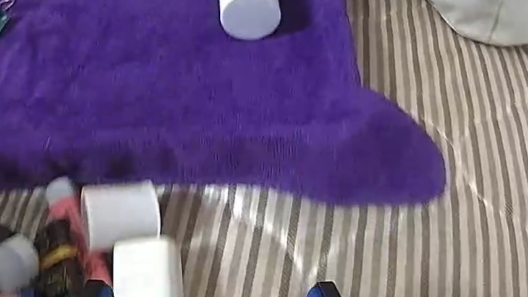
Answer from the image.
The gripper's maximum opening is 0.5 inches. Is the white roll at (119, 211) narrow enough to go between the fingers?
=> no
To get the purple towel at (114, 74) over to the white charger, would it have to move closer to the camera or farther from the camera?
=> closer
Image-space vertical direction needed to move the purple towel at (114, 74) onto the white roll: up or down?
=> down
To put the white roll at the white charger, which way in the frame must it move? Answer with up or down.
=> down
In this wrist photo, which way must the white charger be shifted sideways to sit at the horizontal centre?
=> right
